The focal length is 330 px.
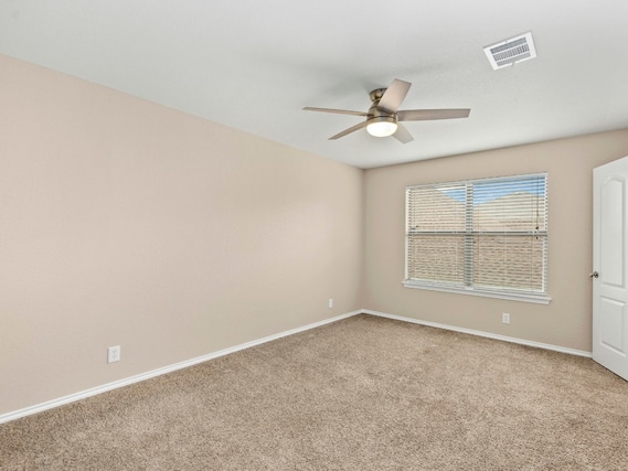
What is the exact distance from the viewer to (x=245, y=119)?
336 cm

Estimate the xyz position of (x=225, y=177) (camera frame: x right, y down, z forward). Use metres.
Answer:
(-0.93, -0.62, 3.58)

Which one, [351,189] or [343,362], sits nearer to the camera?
[343,362]

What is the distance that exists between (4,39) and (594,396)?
15.8 ft

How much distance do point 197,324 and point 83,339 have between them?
94cm

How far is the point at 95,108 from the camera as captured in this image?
2.68 metres

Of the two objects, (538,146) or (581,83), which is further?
(538,146)

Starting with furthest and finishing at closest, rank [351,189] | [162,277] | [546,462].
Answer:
[351,189], [162,277], [546,462]

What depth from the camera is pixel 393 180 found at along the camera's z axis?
5108mm

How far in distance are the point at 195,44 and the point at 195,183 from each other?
1485 millimetres

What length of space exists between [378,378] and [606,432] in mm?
1582

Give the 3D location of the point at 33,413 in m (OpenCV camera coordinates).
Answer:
(-1.94, 1.23, 2.39)

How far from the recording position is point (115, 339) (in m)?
2.80

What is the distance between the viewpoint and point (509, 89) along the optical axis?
2.50 metres

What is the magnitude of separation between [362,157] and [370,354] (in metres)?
2.63

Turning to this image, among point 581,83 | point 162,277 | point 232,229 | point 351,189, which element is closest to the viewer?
point 581,83

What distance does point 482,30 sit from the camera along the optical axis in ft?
5.94

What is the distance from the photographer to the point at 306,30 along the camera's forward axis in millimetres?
1879

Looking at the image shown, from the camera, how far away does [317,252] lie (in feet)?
15.4

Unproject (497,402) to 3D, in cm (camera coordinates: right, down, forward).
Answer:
(141, 128, 251)

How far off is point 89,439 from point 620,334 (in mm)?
4269

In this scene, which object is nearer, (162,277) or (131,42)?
(131,42)

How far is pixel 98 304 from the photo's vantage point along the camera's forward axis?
2712 mm
